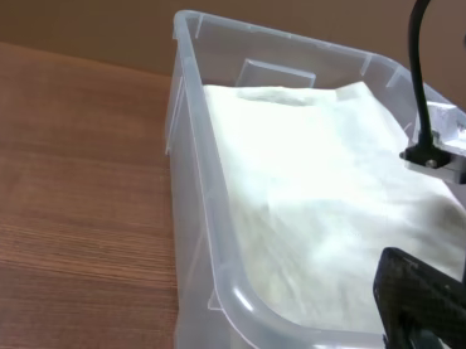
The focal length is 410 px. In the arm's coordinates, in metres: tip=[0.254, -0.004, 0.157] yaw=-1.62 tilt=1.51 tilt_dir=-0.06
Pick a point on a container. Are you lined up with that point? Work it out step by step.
Container: pixel (281, 35)
Where the gripper would land if lowered straight down: below the picture
Offset right in the picture ≈ 0.122 m
Offset up in the picture ≈ 0.385 m
Picture right, in the arm's axes = (cos(yaw), sin(yaw)) = (cos(-1.62), sin(-1.62)) = (-0.049, -0.999)
Picture up, in the arm's axes = (-sin(yaw), cos(yaw)) = (0.999, -0.049)
Move = offset right * picture right + offset up * picture up = 0.122 * (-0.049, -0.999) + 0.385 * (0.999, -0.049) = (0.379, -0.141) m
New position = tip + move = (0.254, -0.004) + (0.379, -0.141) = (0.633, -0.145) m
Distance to move = sqrt(0.379^2 + (-0.141)^2) = 0.404 m
Lined up (within 0.02 m)? 0.404 >= 0.02, so no
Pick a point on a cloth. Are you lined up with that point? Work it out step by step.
Cloth: pixel (305, 173)
Where the gripper would land if lowered straight down: below the picture
Offset right in the picture ≈ 0.141 m
Offset up in the picture ≈ 0.231 m
Picture right, in the arm's axes = (cos(yaw), sin(yaw)) = (cos(-1.62), sin(-1.62)) = (-0.049, -0.999)
Picture up, in the arm's axes = (-sin(yaw), cos(yaw)) = (0.999, -0.049)
Move = offset right * picture right + offset up * picture up = 0.141 * (-0.049, -0.999) + 0.231 * (0.999, -0.049) = (0.224, -0.152) m
New position = tip + move = (0.254, -0.004) + (0.224, -0.152) = (0.478, -0.156) m
Distance to move = sqrt(0.224^2 + (-0.152)^2) = 0.271 m
Lined up (within 0.02 m)? 0.271 >= 0.02, so no
